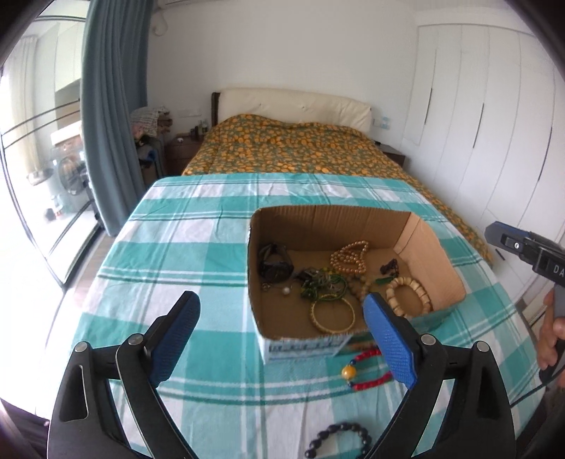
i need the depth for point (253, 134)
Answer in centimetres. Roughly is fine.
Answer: 180 centimetres
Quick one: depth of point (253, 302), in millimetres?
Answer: 221 millimetres
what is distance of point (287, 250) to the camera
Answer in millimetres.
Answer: 383 millimetres
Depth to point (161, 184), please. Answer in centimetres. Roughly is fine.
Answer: 57 centimetres
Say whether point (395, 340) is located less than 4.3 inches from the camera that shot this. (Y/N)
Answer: Y
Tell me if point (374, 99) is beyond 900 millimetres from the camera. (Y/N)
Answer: Y
